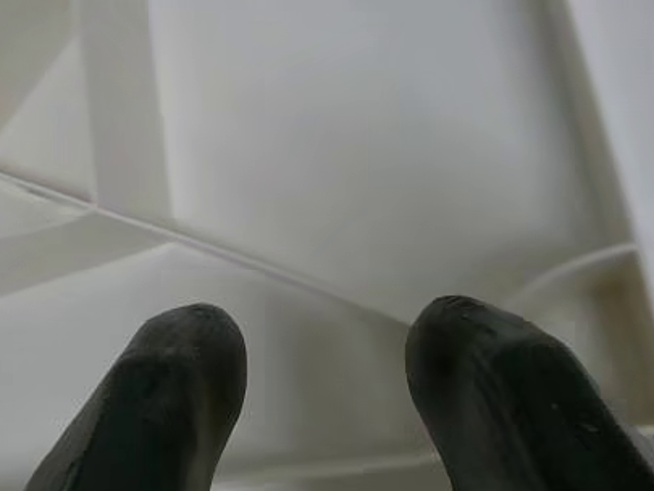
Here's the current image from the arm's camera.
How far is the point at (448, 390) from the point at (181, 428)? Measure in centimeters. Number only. 3.4
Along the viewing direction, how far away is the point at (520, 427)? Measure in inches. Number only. 2.6
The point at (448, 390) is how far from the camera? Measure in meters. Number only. 0.083
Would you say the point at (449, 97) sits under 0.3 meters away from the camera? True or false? true
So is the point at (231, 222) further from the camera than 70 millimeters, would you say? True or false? true
